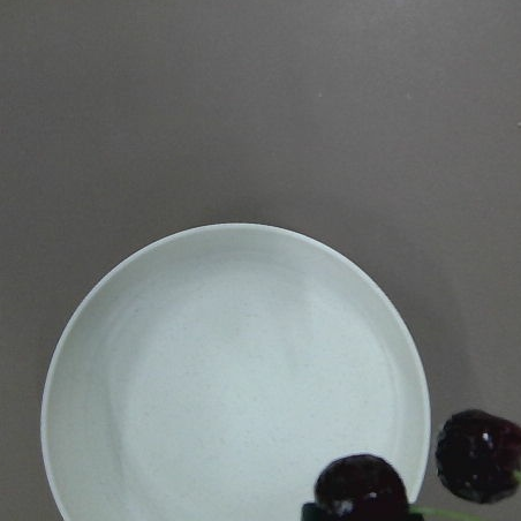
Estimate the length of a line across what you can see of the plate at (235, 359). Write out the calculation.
Real span ≈ 18.9 cm
Edge pixels: (48, 372), (422, 372)
Span in pixels = 422 - 48 = 374 px
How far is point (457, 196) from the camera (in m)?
0.311
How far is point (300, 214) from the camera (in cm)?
31.0
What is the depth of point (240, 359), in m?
0.298
